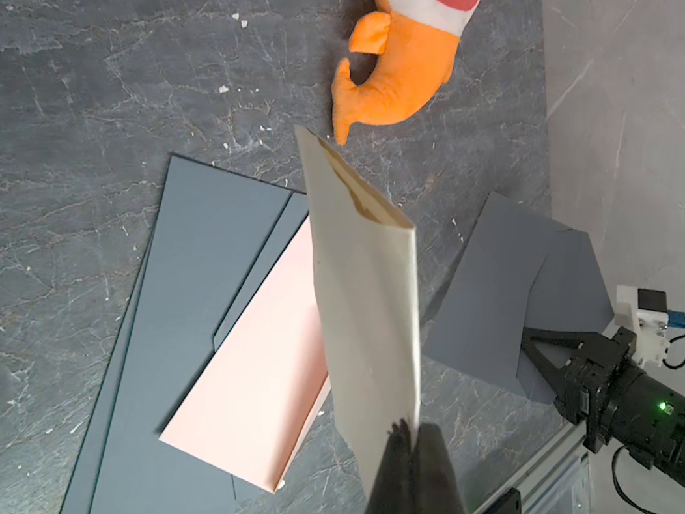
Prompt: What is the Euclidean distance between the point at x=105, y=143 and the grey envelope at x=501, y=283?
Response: roughly 0.434 metres

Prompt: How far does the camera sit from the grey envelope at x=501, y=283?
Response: roughly 0.535 metres

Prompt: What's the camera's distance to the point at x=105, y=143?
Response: roughly 0.292 metres

